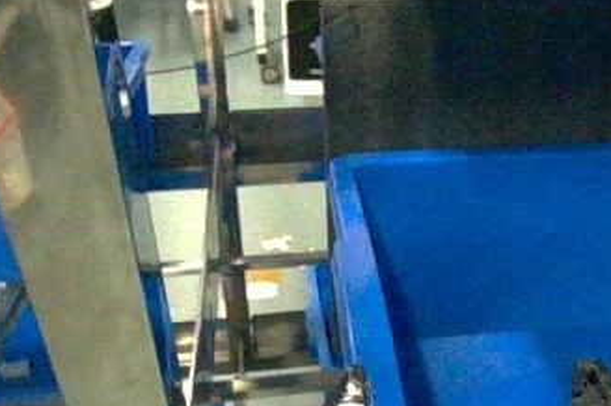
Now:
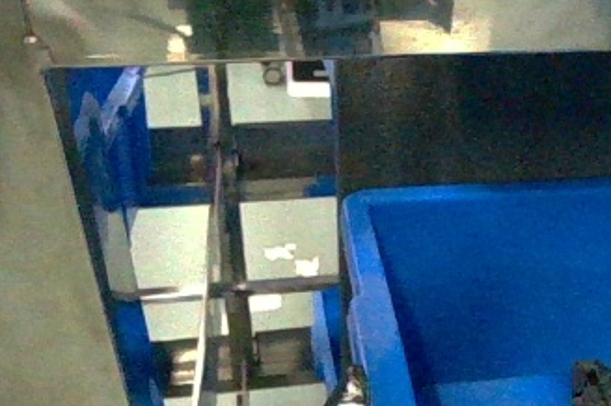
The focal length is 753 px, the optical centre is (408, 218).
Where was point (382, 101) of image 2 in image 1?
[365, 69]
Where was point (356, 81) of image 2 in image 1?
[341, 50]
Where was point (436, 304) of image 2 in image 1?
[418, 262]
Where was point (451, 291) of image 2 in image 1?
[431, 249]
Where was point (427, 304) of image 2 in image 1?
[409, 262]
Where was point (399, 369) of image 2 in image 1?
[377, 300]
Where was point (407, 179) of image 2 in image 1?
[389, 144]
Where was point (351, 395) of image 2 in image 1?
on the gripper
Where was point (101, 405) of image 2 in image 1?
[118, 283]
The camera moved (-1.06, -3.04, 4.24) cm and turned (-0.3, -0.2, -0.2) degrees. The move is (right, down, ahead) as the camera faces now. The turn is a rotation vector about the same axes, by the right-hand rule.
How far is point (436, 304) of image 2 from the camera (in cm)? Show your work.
Match in image 1: (418, 262)
Lens distortion: small
Without the rotation = (418, 262) rotated by (0.3, 0.2, 0.2) degrees = (420, 258)
Disparity in y = 258 − 304 = -46 px
Pixels from centre = 258 − 218 = 40 px
Depth = (focal length × move down − pixels from centre × move ahead) / disparity = (753 × (-3.04) − 40 × 4.24) / (-46) = (-2289.12 − 169.6) / (-46) = -2458.72 / (-46) = 53.5 cm
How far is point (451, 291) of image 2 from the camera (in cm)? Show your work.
Match in image 1: (431, 249)
Lens distortion: small
Without the rotation = (431, 249) rotated by (0.3, 0.2, 0.2) degrees = (434, 245)
Disparity in y = 245 − 291 = -46 px
Pixels from centre = 245 − 218 = 27 px
Depth = (focal length × move down − pixels from centre × move ahead) / disparity = (753 × (-3.04) − 27 × 4.24) / (-46) = (-2289.12 − 114.48) / (-46) = -2403.6 / (-46) = 52.3 cm
